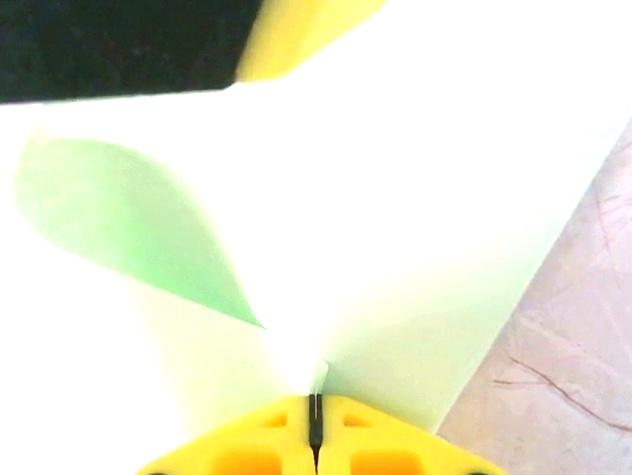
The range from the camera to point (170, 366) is 103 millimetres.
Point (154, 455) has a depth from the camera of 110 millimetres.
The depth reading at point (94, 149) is 98 millimetres.
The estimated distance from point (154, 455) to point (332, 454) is 63 millimetres.
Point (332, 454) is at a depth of 67 millimetres.
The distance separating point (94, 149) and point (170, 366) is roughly 49 millimetres.
